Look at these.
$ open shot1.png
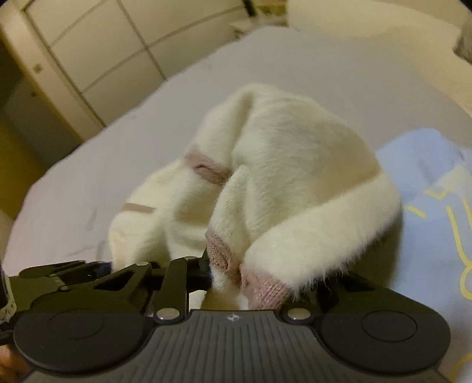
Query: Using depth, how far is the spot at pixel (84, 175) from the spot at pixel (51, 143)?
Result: A string stretched from the spot at pixel (84, 175) to the spot at pixel (51, 143) would measure 259.3 cm.
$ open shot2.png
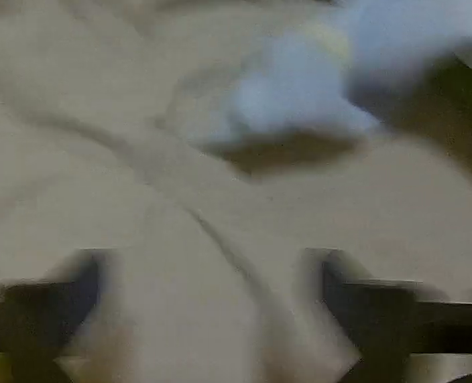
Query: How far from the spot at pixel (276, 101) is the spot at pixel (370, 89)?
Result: As the crow flies, the spot at pixel (370, 89) to the spot at pixel (276, 101) is 4.6 cm.
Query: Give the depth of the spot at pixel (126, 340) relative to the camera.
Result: The spot at pixel (126, 340) is at a depth of 23.2 cm.
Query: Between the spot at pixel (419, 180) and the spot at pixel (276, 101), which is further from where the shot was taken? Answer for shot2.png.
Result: Of the spot at pixel (276, 101) and the spot at pixel (419, 180), the one farther from the camera is the spot at pixel (419, 180).
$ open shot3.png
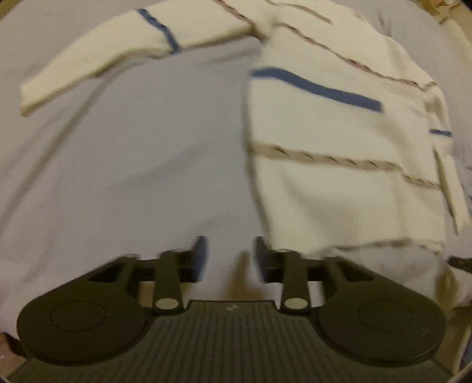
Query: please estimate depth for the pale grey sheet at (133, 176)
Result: The distance between the lens and the pale grey sheet at (133, 176) is 23.8 cm.
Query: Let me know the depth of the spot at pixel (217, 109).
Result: The camera sees the spot at pixel (217, 109) at a depth of 27.8 cm.
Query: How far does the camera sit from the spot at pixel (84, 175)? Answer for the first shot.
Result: Seen from the camera, the spot at pixel (84, 175) lies at a depth of 69.8 cm.
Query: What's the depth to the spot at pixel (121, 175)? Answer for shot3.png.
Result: The range from the camera to the spot at pixel (121, 175) is 23.6 cm.
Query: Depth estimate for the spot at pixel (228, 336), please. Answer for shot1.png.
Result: The estimated depth of the spot at pixel (228, 336) from the camera is 4.8 cm.
